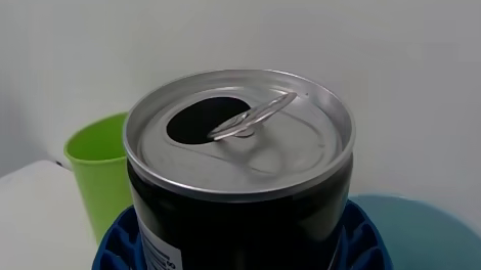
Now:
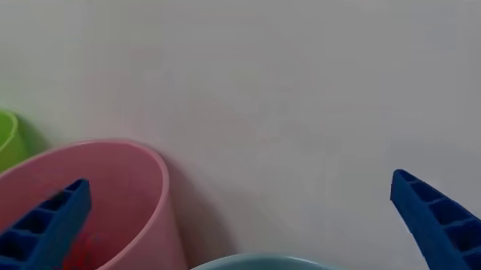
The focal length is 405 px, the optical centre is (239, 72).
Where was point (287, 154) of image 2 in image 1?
[394, 138]
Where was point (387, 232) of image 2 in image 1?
[467, 196]
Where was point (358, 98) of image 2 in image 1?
[448, 96]
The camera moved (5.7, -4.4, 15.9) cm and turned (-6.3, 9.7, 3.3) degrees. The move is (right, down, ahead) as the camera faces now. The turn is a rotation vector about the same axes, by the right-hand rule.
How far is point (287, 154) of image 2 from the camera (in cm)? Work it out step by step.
In image 1: (394, 138)
Lens distortion: small
Without the rotation = (394, 138) rotated by (6.3, -9.7, -3.3) degrees = (320, 84)
Parallax in y = 84 - 154 = -70 px
Pixels from centre = 84 - 72 = 12 px
Depth = (focal length * move down - pixels from centre * move ahead) / parallax = (405 * (-4.4) - 12 * 15.9) / (-70) = (-1782 - 190.8) / (-70) = -1972.8 / (-70) = 28.2 cm
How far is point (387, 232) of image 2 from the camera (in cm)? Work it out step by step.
In image 1: (467, 196)
Lens distortion: small
Without the rotation = (467, 196) rotated by (6.3, -9.7, -3.3) degrees = (384, 131)
Parallax in y = 131 - 232 = -101 px
Pixels from centre = 131 - 72 = 59 px
Depth = (focal length * move down - pixels from centre * move ahead) / parallax = (405 * (-4.4) - 59 * 15.9) / (-101) = (-1782 - 938.1) / (-101) = -2720.1 / (-101) = 26.9 cm
